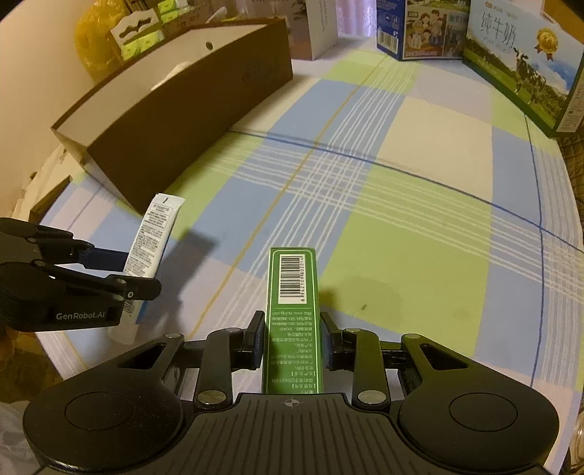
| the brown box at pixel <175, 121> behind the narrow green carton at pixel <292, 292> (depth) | 5 inches |
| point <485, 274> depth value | 8 inches |
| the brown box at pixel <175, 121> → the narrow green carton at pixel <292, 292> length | 10 inches |
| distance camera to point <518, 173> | 10 inches |
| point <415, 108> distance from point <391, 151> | 5 inches |
